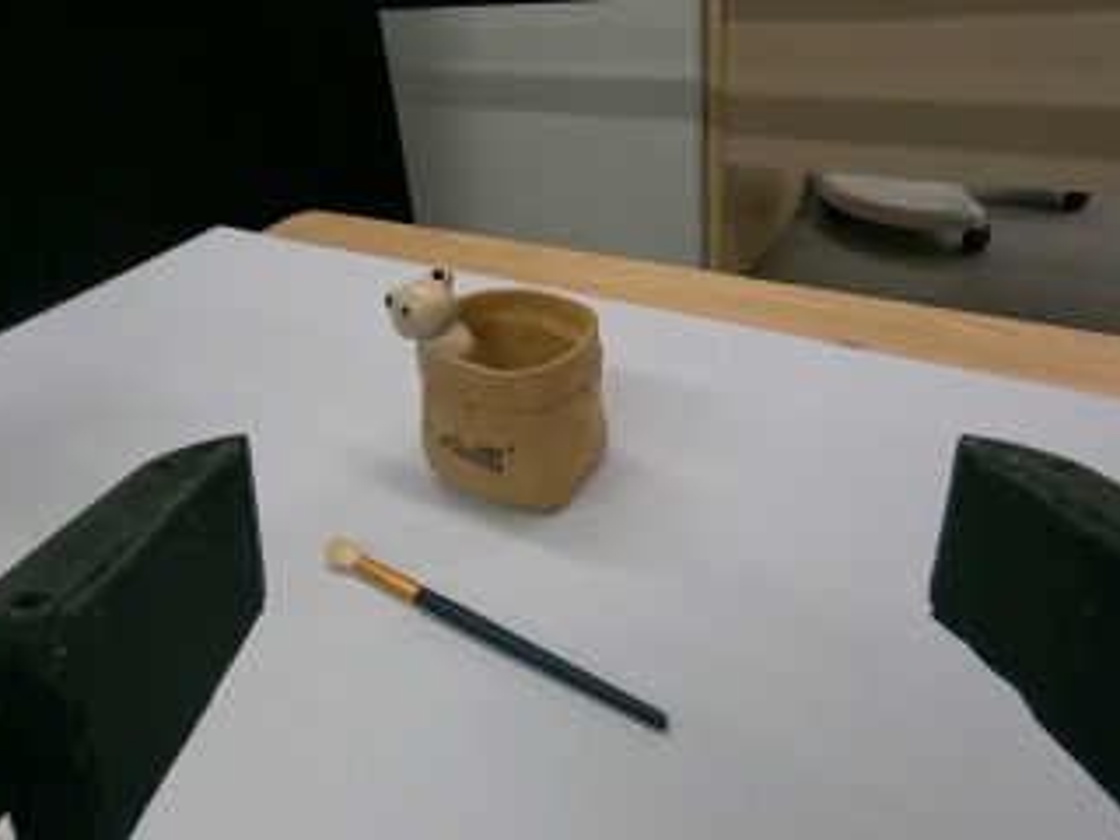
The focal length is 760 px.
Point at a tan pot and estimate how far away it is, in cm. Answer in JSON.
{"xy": [516, 414], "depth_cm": 30.4}
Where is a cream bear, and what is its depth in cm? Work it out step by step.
Pixel: (421, 302)
Endpoints: (417, 281), (438, 352)
Size in the image = sqrt((438 - 417)^2 + (352 - 281)^2) = 74 px
Actual size ≈ 2.9 cm
Distance from the camera = focal length * actual size / size in the image = 760 * 2.9 / 74 = 29.8 cm
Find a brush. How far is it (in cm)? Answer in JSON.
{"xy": [344, 554], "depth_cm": 32.1}
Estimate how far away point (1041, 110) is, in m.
1.160
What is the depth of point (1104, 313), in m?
1.454
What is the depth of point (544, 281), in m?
0.558
